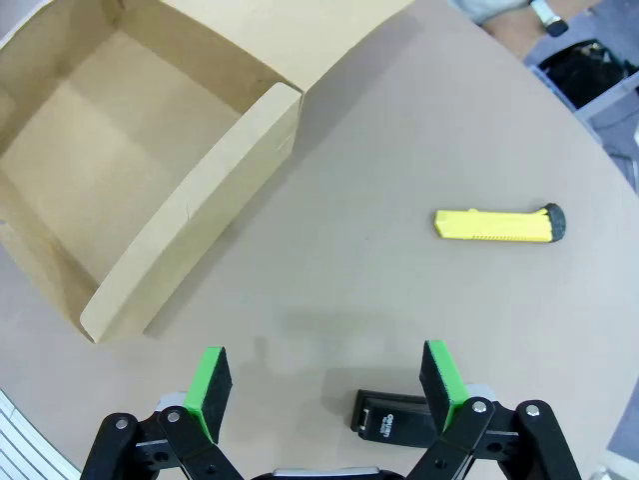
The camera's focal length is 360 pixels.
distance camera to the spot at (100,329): 6.2 inches.
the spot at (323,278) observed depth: 10.5 inches.
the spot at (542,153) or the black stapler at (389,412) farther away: The spot at (542,153).
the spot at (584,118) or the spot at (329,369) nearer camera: The spot at (329,369).
